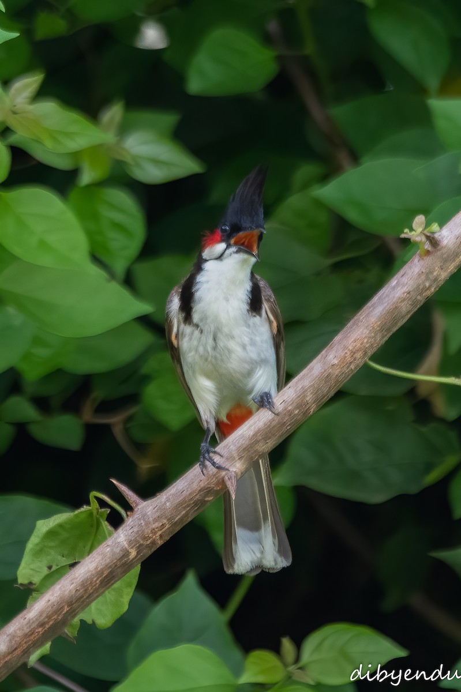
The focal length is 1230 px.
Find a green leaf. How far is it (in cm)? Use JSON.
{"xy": [67, 551], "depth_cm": 49.2}
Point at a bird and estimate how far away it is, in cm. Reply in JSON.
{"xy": [235, 367], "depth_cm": 63.8}
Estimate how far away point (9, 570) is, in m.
0.524
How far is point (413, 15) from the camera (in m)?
0.543
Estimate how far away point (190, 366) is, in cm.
64.1
